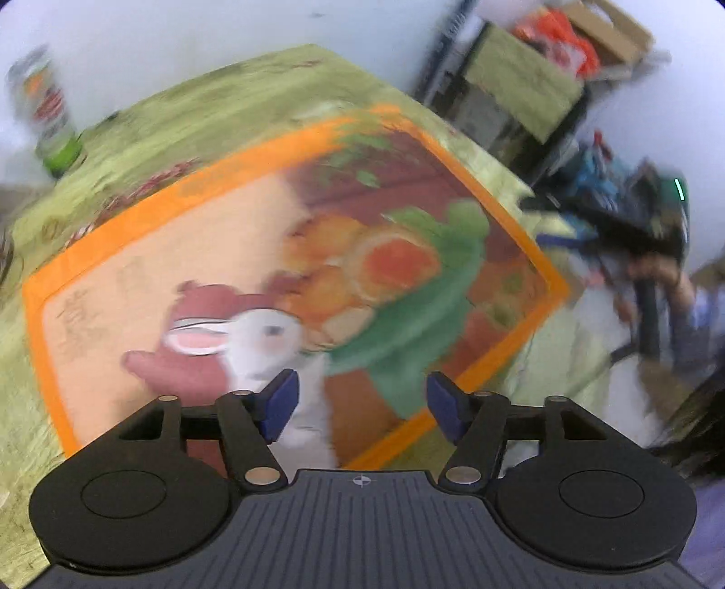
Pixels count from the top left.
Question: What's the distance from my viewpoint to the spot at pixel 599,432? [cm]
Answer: 6.5 cm.

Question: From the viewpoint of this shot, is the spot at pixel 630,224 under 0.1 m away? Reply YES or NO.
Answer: NO.

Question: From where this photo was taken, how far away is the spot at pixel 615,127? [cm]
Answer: 126.3 cm.

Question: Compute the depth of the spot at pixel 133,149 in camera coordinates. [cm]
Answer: 33.4 cm.

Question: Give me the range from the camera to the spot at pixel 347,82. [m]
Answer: 0.489 m.

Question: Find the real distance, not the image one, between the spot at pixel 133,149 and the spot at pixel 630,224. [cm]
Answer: 54.9 cm.

